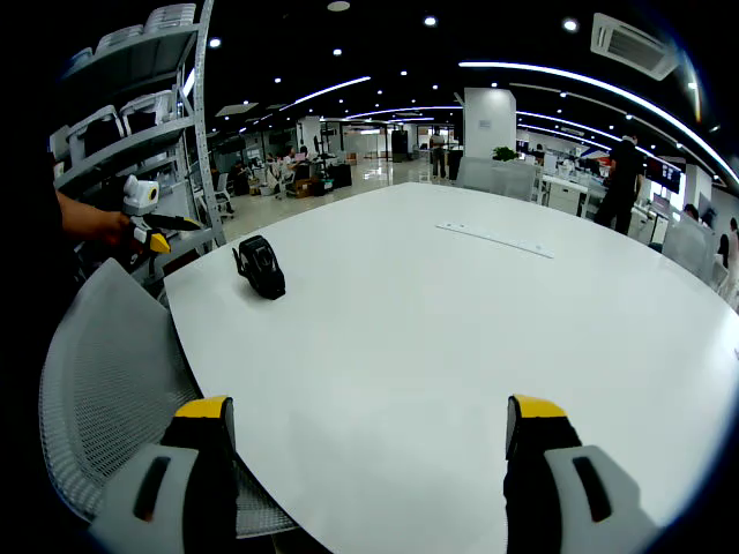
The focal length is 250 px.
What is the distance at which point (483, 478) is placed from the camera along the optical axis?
0.132m

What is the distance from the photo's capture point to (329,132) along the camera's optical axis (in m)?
5.439

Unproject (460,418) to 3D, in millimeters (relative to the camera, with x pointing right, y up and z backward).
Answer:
(76, -118, -185)

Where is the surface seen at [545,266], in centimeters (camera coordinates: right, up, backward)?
(34.3, 4.0, -40.1)

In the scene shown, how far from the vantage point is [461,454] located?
0.155 metres

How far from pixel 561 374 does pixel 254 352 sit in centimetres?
36.1

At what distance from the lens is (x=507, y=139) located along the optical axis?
14.001 ft

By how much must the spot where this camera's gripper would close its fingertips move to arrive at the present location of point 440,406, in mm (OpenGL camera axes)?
(56, -49, -72)

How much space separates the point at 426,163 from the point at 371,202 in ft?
18.973

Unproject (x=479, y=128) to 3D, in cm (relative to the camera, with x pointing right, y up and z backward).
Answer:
(247.9, 370.5, -447.3)

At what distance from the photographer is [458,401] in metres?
0.200

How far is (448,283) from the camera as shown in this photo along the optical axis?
36.7 cm

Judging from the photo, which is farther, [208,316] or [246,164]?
[246,164]

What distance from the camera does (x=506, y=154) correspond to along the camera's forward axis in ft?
10.771

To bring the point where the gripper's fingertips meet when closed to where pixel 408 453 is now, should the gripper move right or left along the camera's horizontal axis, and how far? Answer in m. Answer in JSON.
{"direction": "right", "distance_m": 0.023}

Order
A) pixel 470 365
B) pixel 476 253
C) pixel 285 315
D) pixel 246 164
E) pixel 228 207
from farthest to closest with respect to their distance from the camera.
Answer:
pixel 246 164
pixel 228 207
pixel 476 253
pixel 285 315
pixel 470 365

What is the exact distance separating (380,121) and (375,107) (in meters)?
0.494

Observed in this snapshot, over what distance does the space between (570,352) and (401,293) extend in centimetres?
25.3

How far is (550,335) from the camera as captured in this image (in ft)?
0.827

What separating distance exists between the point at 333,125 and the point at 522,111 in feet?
16.847

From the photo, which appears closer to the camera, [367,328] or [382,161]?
[367,328]

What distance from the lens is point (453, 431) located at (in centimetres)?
17.5

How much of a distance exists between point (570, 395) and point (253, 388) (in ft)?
1.110

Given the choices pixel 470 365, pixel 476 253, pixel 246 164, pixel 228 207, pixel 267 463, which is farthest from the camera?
pixel 246 164

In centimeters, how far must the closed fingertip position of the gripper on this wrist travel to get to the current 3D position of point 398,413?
8.9

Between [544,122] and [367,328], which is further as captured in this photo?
[544,122]

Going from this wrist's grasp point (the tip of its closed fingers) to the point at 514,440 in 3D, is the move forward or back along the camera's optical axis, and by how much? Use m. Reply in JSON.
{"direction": "back", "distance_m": 0.051}
